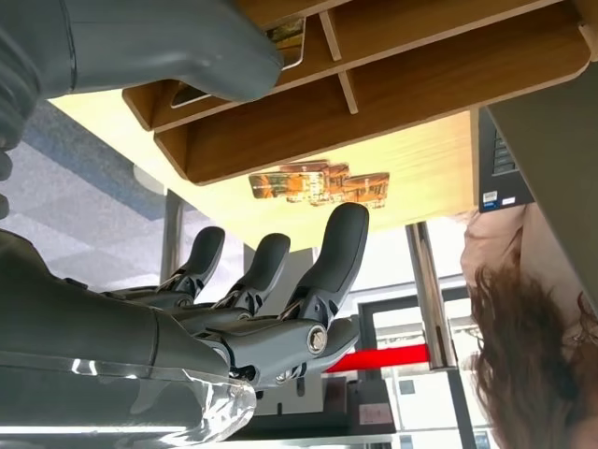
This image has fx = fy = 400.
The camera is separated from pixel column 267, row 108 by 22cm.
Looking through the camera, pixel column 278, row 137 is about 21cm away.
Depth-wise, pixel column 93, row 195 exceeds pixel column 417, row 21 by 169cm.
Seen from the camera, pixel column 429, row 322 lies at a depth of 107cm.
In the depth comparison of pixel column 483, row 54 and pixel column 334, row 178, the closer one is pixel column 483, row 54.
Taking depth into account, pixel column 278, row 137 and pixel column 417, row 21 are 8cm apart.
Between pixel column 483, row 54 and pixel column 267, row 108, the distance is 11cm.
